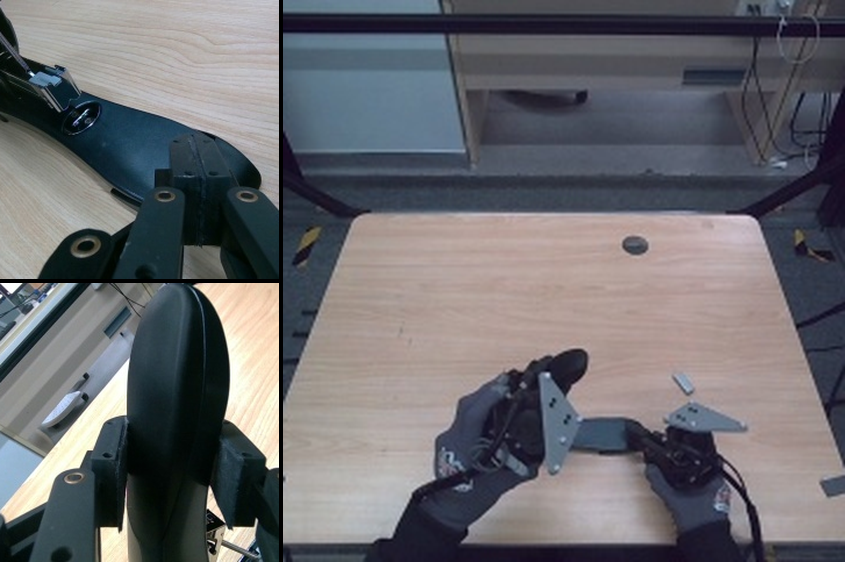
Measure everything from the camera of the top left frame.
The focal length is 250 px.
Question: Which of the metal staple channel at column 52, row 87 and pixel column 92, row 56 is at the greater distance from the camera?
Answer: pixel column 92, row 56

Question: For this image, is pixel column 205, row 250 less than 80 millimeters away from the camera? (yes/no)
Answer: no

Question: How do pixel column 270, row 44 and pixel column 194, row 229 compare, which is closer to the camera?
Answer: pixel column 194, row 229

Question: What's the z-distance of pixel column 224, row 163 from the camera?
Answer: 77 millimeters

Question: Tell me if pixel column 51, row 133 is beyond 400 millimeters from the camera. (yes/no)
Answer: no

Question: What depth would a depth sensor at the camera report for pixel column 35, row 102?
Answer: 184 millimeters

